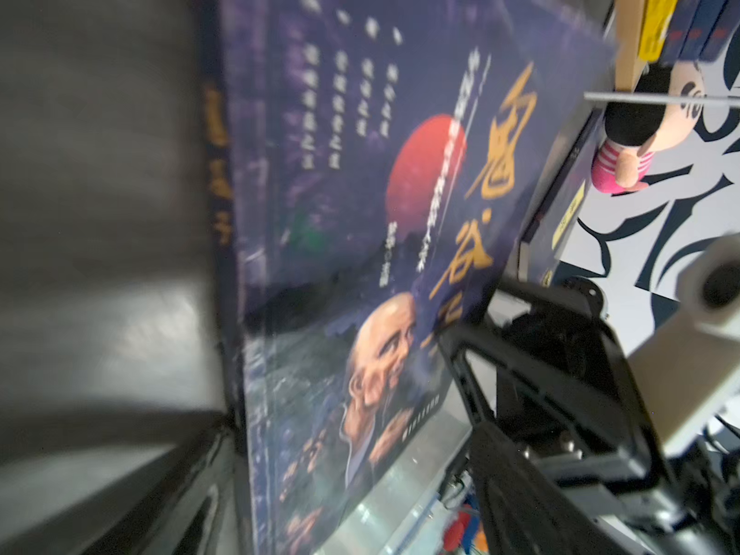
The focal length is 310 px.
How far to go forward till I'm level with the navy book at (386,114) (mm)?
20 mm.
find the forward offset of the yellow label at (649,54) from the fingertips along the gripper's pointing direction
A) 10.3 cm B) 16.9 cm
B) 16.9 cm
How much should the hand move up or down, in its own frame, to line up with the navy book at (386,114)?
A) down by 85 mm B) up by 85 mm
B) up by 85 mm
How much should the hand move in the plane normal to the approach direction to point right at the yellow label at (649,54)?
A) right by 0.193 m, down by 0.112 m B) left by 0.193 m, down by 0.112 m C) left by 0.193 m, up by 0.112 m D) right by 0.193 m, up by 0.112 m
D) right by 0.193 m, up by 0.112 m
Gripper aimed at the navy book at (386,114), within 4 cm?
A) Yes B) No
B) No
